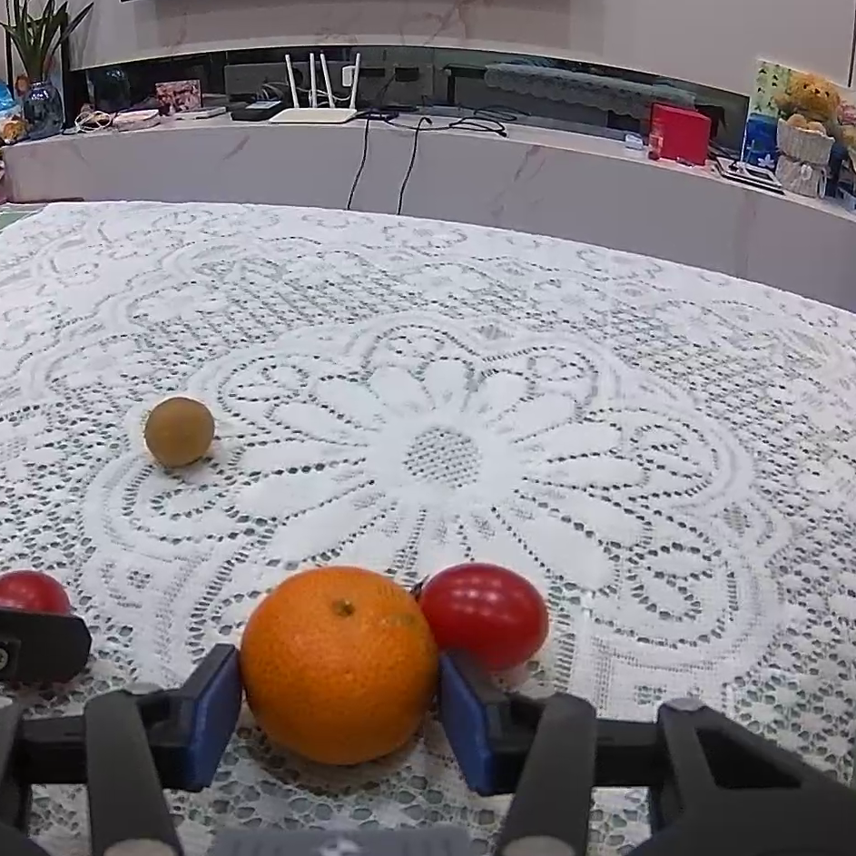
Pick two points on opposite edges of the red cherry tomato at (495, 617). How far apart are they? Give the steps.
True span ≈ 3.4 cm
Edges: (423, 587), (543, 638)
Span in pixels = √((543 - 423)² + (638 - 587)²) = 130 px
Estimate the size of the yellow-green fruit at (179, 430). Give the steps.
True span ≈ 2.5 cm
Edges: (179, 397), (179, 466)
Span in pixels = 466 - 397 = 69 px
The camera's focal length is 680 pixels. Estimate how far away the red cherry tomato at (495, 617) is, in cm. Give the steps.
Depth = focal length × true span / span in pixels = 680 × 3.4 / 130 = 17.8 cm
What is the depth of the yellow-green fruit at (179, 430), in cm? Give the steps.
Depth = focal length × true span / span in pixels = 680 × 2.5 / 69 = 24.6 cm
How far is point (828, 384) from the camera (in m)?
0.30
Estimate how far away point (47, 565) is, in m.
0.21
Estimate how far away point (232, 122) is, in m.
1.53
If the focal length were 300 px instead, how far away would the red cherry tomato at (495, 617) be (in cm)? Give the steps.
Depth = focal length × true span / span in pixels = 300 × 3.4 / 130 = 7.8 cm
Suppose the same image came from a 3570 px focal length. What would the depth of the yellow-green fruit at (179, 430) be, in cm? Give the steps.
Depth = focal length × true span / span in pixels = 3570 × 2.5 / 69 = 129.3 cm
